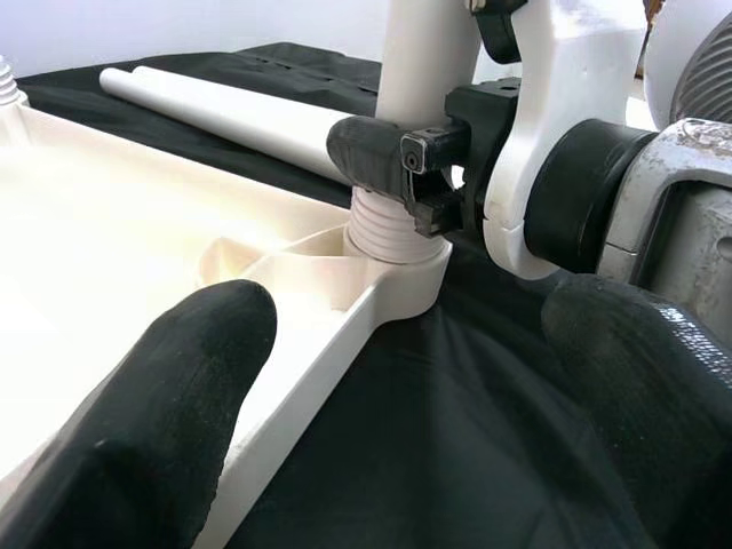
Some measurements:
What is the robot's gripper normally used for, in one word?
grasping
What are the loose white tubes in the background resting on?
a black cloth or sheet
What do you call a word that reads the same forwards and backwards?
a palindrome
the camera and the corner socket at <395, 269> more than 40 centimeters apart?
Nope.
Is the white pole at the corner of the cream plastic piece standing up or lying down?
standing upright
